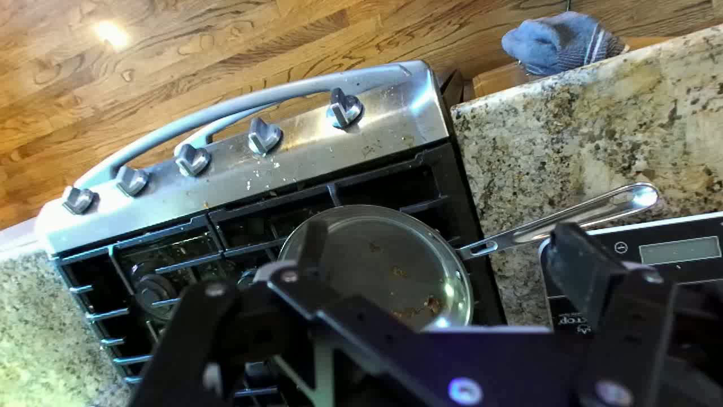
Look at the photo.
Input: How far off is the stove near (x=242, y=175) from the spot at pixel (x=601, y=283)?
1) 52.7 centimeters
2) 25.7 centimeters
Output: 1
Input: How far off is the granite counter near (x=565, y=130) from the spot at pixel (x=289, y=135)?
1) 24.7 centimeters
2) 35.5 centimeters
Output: 2
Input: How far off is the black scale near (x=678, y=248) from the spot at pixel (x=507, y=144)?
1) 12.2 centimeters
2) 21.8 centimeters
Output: 2
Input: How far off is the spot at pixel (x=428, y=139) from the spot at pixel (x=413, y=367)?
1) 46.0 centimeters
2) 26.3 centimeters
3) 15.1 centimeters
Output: 1
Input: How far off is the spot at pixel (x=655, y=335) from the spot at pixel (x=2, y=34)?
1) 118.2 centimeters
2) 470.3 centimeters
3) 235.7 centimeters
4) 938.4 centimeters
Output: 3
